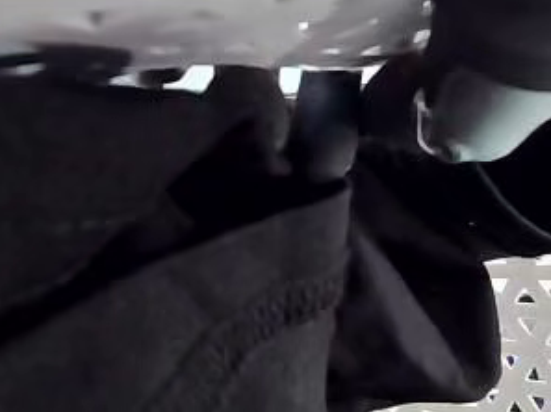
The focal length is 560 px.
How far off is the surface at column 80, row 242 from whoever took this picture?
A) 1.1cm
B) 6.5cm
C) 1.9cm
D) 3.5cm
B) 6.5cm
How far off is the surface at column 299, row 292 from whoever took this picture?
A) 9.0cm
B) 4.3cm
A) 9.0cm
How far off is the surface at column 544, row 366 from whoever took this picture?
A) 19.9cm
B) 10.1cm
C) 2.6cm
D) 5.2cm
A) 19.9cm
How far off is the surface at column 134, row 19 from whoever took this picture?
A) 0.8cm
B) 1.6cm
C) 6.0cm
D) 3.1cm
C) 6.0cm
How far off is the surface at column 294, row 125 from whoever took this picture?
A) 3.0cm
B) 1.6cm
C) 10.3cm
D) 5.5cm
C) 10.3cm
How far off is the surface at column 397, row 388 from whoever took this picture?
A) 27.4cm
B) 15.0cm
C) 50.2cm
B) 15.0cm
